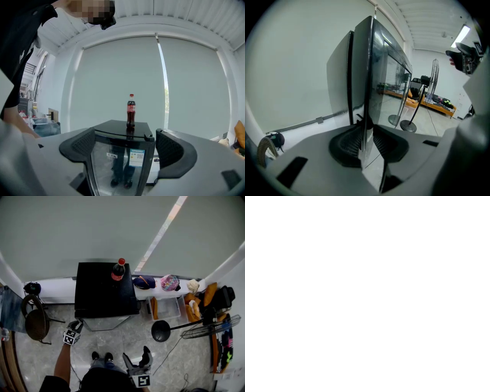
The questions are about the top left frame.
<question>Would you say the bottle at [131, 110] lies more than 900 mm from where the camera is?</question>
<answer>No.</answer>
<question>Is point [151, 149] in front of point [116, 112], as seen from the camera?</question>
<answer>Yes.</answer>
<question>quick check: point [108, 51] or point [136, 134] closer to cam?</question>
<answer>Point [136, 134].</answer>
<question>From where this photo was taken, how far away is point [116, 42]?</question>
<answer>About 1105 mm.</answer>
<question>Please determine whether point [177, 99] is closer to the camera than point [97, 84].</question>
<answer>Yes.</answer>
